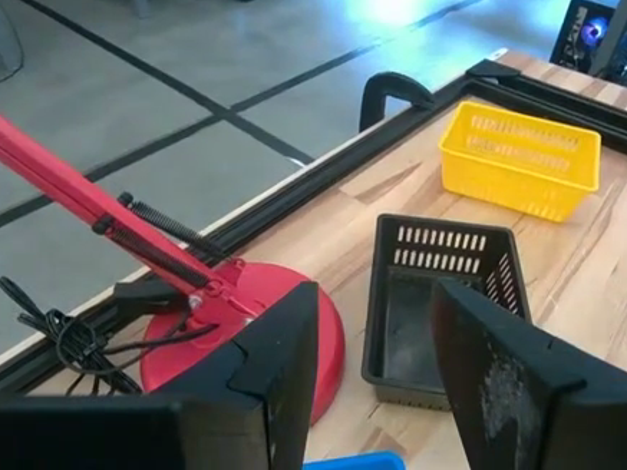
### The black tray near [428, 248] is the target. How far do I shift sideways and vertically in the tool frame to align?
2.7 inches to the right, 4.3 inches down

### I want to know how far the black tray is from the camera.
15.9 inches

